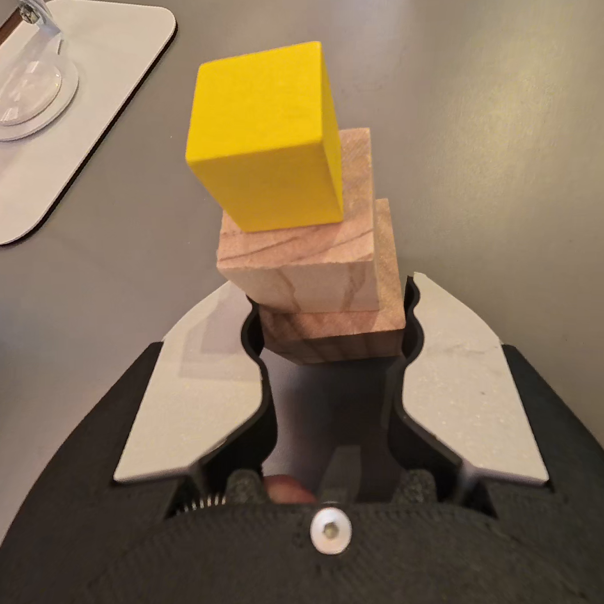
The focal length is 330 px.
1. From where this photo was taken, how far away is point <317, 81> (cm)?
Close to 5.9 cm.
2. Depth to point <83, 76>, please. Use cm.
Depth: 27.7 cm.
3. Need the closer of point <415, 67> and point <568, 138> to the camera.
It's point <568, 138>.
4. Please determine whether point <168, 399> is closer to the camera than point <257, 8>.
yes
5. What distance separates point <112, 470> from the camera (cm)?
Roughly 6.4 cm from the viewpoint.
